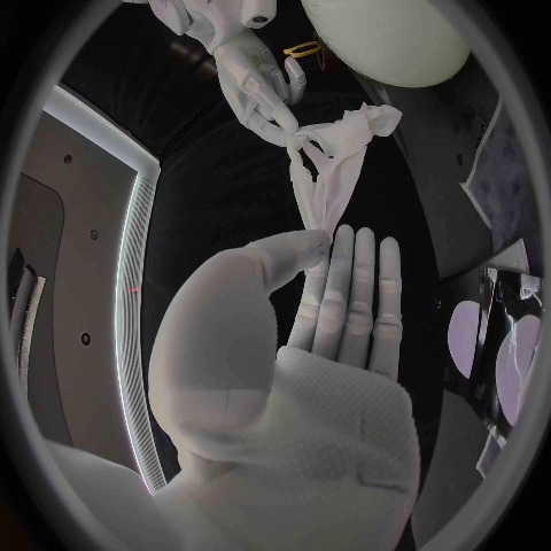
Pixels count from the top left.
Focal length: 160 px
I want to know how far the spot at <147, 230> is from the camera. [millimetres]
1051
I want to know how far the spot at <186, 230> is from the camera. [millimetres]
863
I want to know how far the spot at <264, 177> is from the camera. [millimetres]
697
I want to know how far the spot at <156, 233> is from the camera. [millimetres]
1007
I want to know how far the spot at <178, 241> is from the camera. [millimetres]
885
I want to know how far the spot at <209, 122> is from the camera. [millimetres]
912
